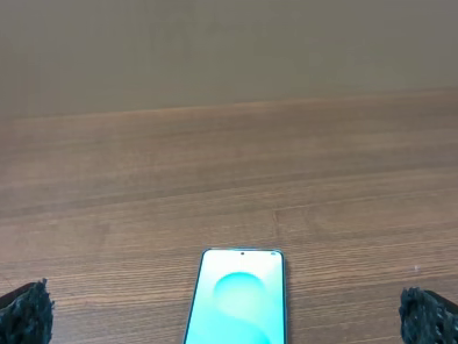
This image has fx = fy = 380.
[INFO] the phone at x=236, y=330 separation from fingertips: 18.5 cm
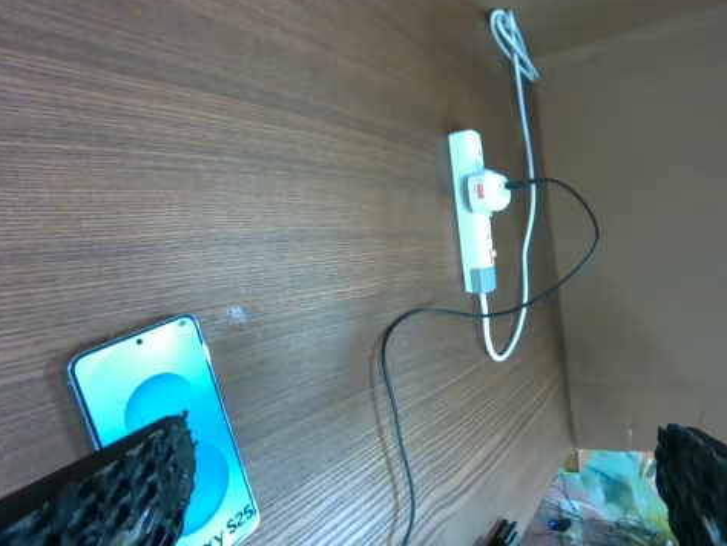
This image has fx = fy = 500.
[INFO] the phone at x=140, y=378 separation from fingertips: 22.7 cm
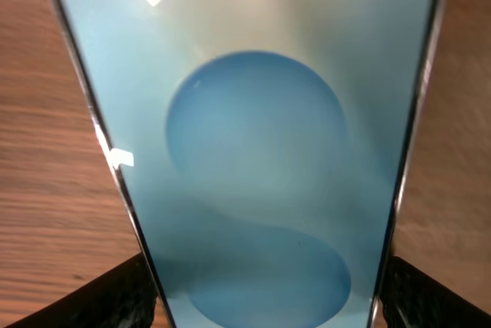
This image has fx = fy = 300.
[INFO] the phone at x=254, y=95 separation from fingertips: 5.6 cm
